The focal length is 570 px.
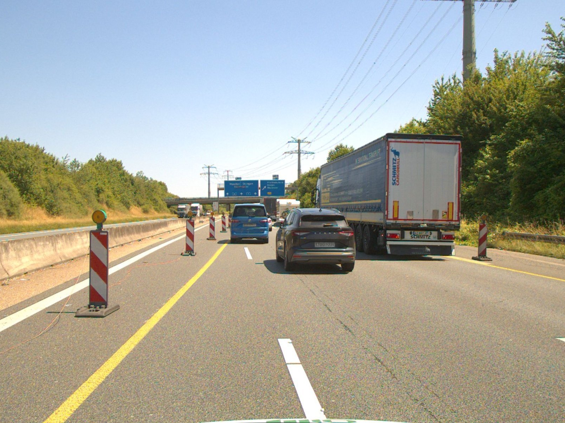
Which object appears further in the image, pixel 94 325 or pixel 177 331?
pixel 94 325

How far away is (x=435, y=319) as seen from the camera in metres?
8.25

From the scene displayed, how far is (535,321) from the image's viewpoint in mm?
8100

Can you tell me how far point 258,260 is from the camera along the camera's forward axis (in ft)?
58.6

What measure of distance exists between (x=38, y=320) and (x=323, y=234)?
7.61 metres

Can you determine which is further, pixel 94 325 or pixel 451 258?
pixel 451 258

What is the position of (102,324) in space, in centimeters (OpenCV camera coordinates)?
(-249, 150, 792)

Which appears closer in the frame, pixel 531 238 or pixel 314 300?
pixel 314 300

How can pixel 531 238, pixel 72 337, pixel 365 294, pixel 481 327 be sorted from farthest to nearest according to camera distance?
pixel 531 238
pixel 365 294
pixel 481 327
pixel 72 337

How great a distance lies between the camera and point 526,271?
15077mm

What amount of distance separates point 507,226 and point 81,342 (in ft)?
79.4

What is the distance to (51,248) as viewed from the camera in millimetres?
16196

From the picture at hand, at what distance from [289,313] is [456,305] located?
2.94m

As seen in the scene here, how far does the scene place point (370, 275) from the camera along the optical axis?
13.8 m

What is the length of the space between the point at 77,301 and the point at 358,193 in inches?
599

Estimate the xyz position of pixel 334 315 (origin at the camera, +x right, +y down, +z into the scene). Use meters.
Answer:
(0.78, 1.48, 8.49)

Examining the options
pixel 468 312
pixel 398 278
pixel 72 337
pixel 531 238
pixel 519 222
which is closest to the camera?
pixel 72 337

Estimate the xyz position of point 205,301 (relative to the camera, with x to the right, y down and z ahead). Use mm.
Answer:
(-1308, 1459, 9668)

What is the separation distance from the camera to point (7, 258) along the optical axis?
1300 centimetres

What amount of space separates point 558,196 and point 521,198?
3585mm

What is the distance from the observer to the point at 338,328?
7.50 metres

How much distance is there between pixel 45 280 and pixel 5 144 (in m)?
74.3

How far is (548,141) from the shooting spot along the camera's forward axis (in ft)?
111
